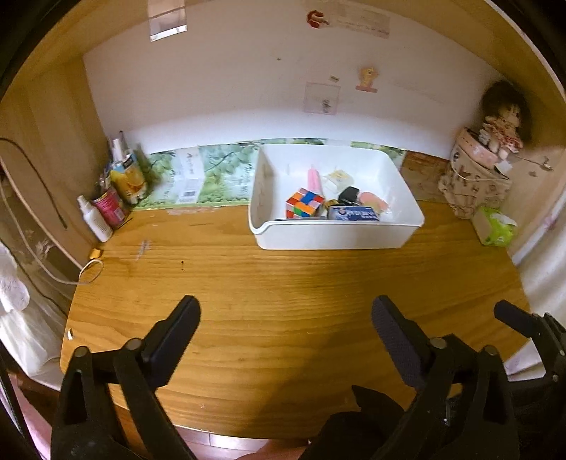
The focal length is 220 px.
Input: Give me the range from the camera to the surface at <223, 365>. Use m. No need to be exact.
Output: around 0.27 metres
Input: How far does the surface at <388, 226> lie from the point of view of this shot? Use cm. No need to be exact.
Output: around 33 centimetres
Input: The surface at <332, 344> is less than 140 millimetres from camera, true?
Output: no
